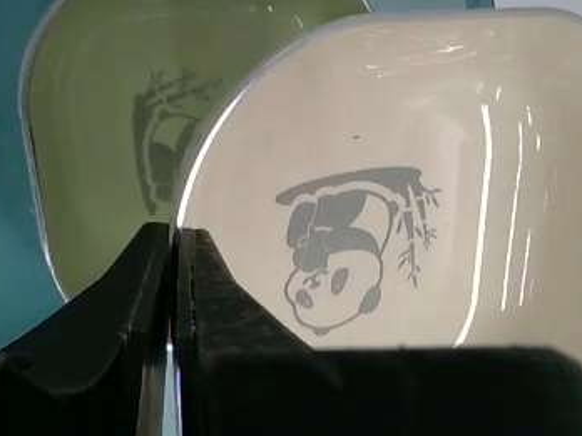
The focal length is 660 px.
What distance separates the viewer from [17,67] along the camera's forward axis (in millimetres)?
239

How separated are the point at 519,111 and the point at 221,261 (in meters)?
0.098

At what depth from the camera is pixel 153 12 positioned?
0.703ft

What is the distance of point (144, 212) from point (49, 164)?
4.4 centimetres

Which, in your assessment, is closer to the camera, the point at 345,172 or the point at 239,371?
the point at 239,371

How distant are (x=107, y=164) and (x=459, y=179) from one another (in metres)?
0.122

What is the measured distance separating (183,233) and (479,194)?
86 millimetres

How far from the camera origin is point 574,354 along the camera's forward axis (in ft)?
0.645

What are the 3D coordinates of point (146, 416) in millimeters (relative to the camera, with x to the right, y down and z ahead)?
(-22, 30, 99)

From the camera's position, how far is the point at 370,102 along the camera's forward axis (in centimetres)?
16.4

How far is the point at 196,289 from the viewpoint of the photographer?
0.102m

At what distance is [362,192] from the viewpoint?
0.562 ft

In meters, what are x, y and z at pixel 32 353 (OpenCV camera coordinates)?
(-0.030, 0.016, 0.075)

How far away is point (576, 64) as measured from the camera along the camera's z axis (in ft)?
0.552

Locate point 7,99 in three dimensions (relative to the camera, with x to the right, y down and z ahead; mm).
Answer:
(-110, -46, 240)

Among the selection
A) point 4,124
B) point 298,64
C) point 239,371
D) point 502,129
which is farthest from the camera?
point 4,124

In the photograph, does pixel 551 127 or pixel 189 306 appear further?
pixel 551 127

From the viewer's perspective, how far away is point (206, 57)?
23.4 centimetres

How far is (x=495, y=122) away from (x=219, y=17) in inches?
4.11

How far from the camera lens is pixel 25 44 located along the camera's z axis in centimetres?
23.8

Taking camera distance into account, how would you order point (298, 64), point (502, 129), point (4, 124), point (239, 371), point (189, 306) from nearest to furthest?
point (239, 371) → point (189, 306) → point (298, 64) → point (502, 129) → point (4, 124)

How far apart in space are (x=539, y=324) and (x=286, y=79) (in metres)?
0.100

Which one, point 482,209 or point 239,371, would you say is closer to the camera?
point 239,371
